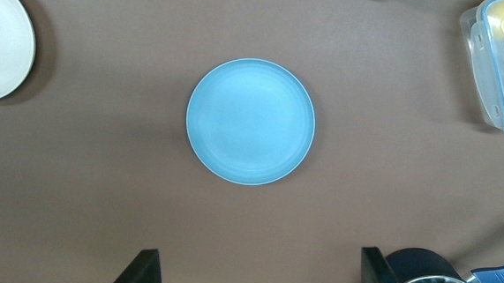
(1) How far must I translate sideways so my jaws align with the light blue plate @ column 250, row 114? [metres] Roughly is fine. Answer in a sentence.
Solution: The lateral offset of the light blue plate @ column 250, row 114 from the gripper fingertips is 0.04 metres left.
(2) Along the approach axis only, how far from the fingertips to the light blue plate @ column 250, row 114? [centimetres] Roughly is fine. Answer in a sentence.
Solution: Measured along the approach axis, the fingertips are short of the light blue plate @ column 250, row 114 by 39 centimetres.
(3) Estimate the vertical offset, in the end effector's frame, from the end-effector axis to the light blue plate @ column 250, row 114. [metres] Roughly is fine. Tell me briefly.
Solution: Shift 0.04 metres up.
